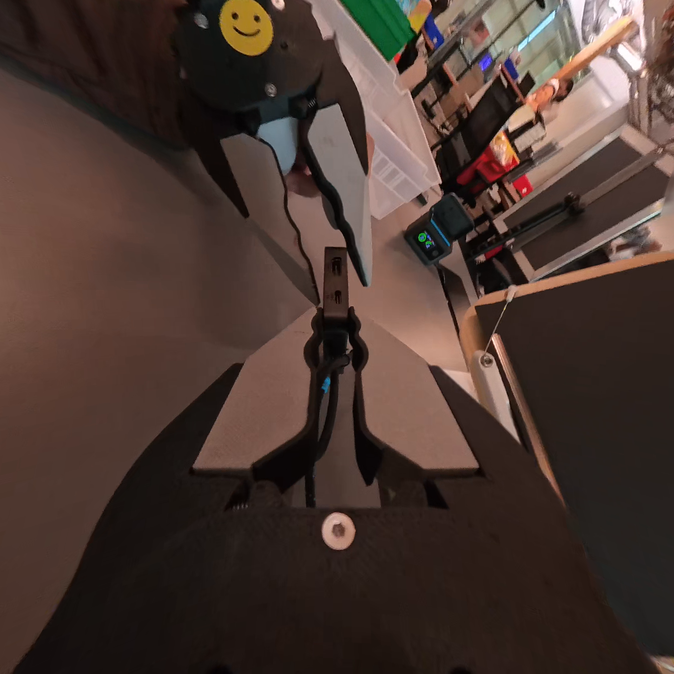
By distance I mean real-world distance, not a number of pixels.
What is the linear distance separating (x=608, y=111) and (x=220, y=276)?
7.745 m

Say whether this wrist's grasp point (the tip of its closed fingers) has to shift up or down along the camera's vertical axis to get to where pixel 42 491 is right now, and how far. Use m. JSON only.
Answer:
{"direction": "down", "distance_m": 0.082}

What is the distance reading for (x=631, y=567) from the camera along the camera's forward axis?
0.705 ft

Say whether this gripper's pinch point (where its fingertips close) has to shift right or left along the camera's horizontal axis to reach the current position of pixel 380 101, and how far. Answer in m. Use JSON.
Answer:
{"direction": "right", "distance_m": 0.072}

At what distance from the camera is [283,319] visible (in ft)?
0.819

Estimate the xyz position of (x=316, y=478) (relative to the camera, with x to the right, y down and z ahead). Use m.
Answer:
(-0.015, 0.108, 0.214)

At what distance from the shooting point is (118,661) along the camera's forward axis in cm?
3.7

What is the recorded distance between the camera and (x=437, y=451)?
0.223 ft

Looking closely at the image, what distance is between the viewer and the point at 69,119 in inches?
7.45

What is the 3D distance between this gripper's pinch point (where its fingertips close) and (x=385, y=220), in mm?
373

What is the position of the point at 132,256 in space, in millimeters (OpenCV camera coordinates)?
(-134, -53, 185)

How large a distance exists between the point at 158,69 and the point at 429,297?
1.349 ft

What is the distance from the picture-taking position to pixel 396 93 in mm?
457

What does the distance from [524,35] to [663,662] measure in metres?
7.867

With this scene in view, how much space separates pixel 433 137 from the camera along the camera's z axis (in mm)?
4773

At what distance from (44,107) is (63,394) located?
0.616 feet

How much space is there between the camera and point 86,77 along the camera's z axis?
0.643 feet

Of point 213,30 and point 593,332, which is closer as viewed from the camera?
point 213,30

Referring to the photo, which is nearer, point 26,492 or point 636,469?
point 26,492

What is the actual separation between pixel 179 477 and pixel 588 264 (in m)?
1.630

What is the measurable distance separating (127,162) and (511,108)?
8.356 feet

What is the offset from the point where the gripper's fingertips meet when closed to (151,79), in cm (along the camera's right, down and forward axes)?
(-13.1, -16.8, 4.7)

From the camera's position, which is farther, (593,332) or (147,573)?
(593,332)

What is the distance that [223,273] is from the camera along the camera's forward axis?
8.88 inches

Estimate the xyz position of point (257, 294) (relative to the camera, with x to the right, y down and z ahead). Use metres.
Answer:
(-0.068, -0.036, 0.241)

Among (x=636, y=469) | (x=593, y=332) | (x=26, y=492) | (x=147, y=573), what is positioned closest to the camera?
(x=147, y=573)

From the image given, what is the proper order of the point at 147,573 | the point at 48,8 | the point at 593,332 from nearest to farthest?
the point at 147,573 < the point at 48,8 < the point at 593,332
